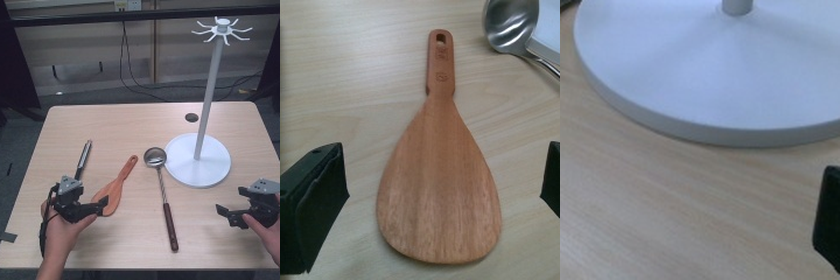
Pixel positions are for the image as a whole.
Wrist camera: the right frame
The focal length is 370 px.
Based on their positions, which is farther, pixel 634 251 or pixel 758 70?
pixel 758 70

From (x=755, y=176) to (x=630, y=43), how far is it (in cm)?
10.8

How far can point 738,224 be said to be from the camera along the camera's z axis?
0.159 meters

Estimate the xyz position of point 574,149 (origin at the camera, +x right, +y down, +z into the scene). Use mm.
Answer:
(-63, 5, 179)

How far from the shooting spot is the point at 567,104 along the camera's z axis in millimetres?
199

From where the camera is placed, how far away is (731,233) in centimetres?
15.6

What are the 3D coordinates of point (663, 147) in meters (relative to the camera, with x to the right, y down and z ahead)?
(-0.018, 0.004, 0.182)

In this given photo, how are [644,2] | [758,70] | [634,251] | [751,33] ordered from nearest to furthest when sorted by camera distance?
[634,251]
[758,70]
[751,33]
[644,2]

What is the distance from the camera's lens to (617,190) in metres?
0.165

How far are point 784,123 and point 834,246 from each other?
90 mm

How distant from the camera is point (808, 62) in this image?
0.689 feet

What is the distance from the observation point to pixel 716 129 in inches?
7.07

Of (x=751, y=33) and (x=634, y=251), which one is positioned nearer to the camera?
(x=634, y=251)

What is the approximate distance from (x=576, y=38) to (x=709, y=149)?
11.0 centimetres

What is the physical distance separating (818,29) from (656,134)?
11.1 cm

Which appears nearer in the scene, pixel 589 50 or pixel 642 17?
pixel 589 50

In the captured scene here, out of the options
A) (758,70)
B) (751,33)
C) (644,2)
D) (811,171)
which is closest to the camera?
(811,171)

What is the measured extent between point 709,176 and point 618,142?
0.048m

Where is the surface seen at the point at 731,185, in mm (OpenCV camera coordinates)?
(13, 20, 171)

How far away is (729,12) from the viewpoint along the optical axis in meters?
0.238

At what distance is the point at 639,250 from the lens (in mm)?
148

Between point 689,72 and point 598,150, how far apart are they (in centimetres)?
6.5

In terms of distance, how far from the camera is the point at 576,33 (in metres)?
0.223
